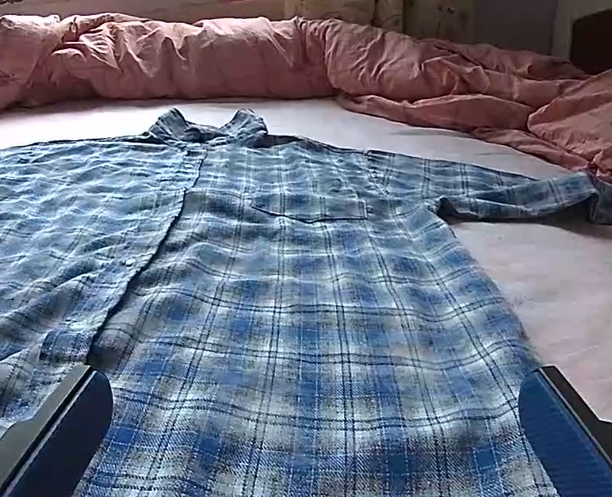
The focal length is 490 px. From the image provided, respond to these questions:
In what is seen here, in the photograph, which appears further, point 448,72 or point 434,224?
point 448,72

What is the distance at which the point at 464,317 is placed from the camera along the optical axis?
0.31 m

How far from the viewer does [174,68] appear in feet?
3.56

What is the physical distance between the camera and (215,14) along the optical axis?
134.2cm

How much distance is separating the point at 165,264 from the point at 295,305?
0.11 metres

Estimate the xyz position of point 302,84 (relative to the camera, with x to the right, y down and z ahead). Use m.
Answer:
(-0.010, -0.408, 1.167)

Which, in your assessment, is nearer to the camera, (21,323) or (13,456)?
(13,456)

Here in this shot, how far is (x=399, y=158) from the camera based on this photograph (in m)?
0.71

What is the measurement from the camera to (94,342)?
9.96 inches

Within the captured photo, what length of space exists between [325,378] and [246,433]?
60mm

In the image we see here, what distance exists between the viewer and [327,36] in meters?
1.13

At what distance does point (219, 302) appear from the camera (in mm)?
327

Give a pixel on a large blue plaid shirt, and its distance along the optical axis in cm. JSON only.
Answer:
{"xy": [222, 311], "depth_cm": 31.9}

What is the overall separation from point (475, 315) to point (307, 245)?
0.569ft

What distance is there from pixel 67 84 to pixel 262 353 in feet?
3.41

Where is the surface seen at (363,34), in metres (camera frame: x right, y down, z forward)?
(0.141, -0.527, 1.116)

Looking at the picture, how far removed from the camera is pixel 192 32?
1.11 m

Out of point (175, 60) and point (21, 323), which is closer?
point (21, 323)
